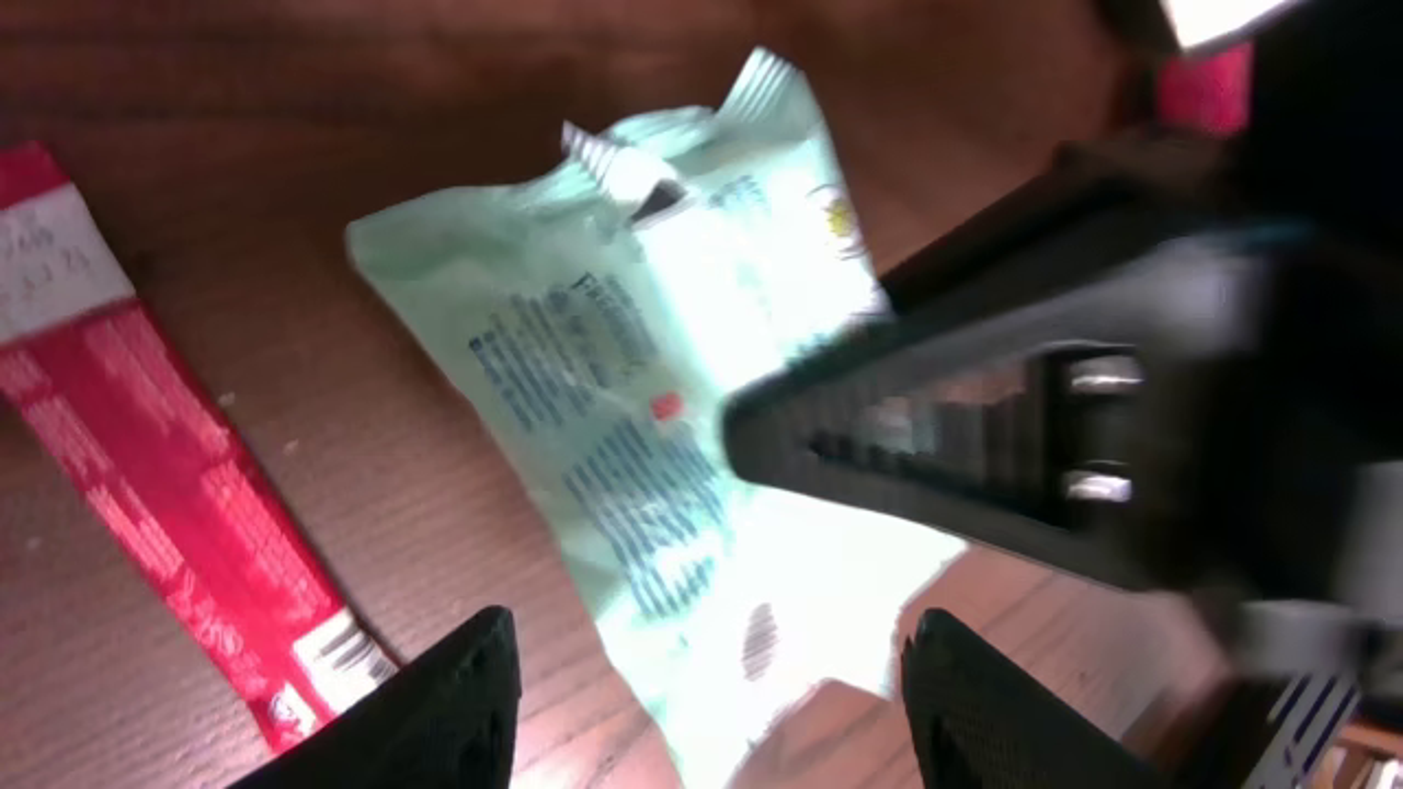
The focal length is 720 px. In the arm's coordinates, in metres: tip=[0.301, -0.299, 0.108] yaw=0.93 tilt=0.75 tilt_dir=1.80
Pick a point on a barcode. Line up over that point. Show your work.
Barcode: pixel (347, 667)
Spot straight below the gripper: (589, 597)
Offset right in the image: about -0.034 m
Offset up in the image: about -0.024 m
Image right, in the arm's axes = (cos(yaw), sin(yaw)) = (cos(0.93), sin(0.93)) = (0.598, 0.802)
Image up, in the arm's axes = (-sin(yaw), cos(yaw)) = (-0.802, 0.598)
Move = offset right * image right + offset up * image up = -0.034 * (0.598, 0.802) + (-0.024) * (-0.802, 0.598) = (-0.001, -0.042) m
New position = tip + move = (0.301, -0.299) + (-0.001, -0.042) = (0.300, -0.341) m
Length of the move = sqrt((-0.001)^2 + (-0.042)^2) = 0.042 m
Already lined up (within 0.02 m)? 0.042 >= 0.02, so no
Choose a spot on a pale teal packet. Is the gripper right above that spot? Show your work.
Pale teal packet: pixel (606, 288)
Spot straight below the gripper: (589, 597)
Offset right in the image: about -0.006 m (measured parallel to the ground, though from here the point appears right of the landing spot)
Offset up in the image: about 0.053 m
Image right, in the arm's axes = (cos(yaw), sin(yaw)) = (cos(0.93), sin(0.93)) = (0.598, 0.802)
Image up, in the arm's axes = (-sin(yaw), cos(yaw)) = (-0.802, 0.598)
Move = offset right * image right + offset up * image up = -0.006 * (0.598, 0.802) + 0.053 * (-0.802, 0.598) = (-0.046, 0.027) m
New position = tip + move = (0.301, -0.299) + (-0.046, 0.027) = (0.255, -0.272) m
Length of the move = sqrt((-0.046)^2 + 0.027^2) = 0.053 m
Lined up (within 0.02 m)? 0.053 >= 0.02, so no
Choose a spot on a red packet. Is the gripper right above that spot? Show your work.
Red packet: pixel (139, 437)
Spot straight below the gripper: (589, 597)
Offset right in the image: about -0.077 m
Offset up in the image: about 0.028 m
Image right, in the arm's axes = (cos(yaw), sin(yaw)) = (cos(0.93), sin(0.93)) = (0.598, 0.802)
Image up, in the arm's axes = (-sin(yaw), cos(yaw)) = (-0.802, 0.598)
Move = offset right * image right + offset up * image up = -0.077 * (0.598, 0.802) + 0.028 * (-0.802, 0.598) = (-0.069, -0.045) m
New position = tip + move = (0.301, -0.299) + (-0.069, -0.045) = (0.232, -0.344) m
Length of the move = sqrt((-0.069)^2 + (-0.045)^2) = 0.082 m
Lined up (within 0.02 m)? 0.082 >= 0.02, so no
